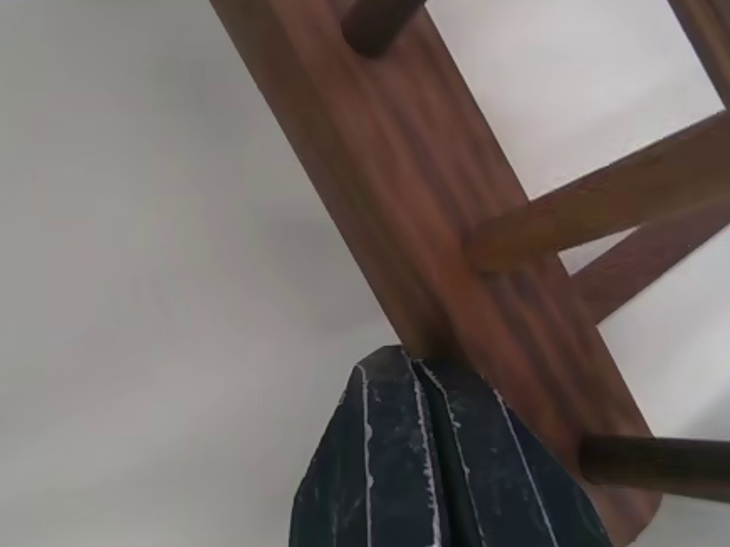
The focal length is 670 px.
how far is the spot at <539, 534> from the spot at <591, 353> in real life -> ~2.1 inches
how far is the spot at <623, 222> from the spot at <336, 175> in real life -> ~1.7 inches
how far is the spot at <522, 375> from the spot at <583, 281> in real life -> ~1.2 inches
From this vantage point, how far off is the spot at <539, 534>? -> Roughly 2.4 inches from the viewpoint.
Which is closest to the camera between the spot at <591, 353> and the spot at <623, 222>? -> The spot at <623, 222> is nearer.
